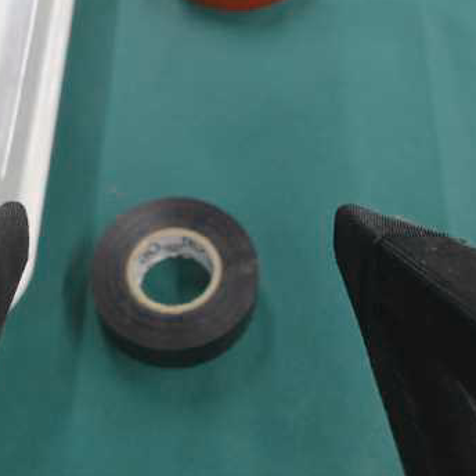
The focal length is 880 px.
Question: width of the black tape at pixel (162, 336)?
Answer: 6 cm

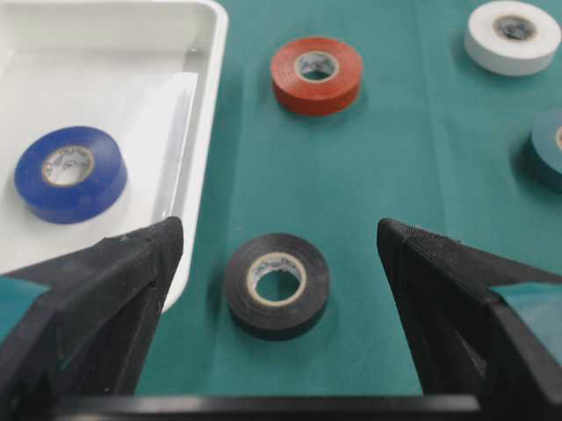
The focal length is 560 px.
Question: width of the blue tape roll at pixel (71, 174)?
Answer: 7 cm

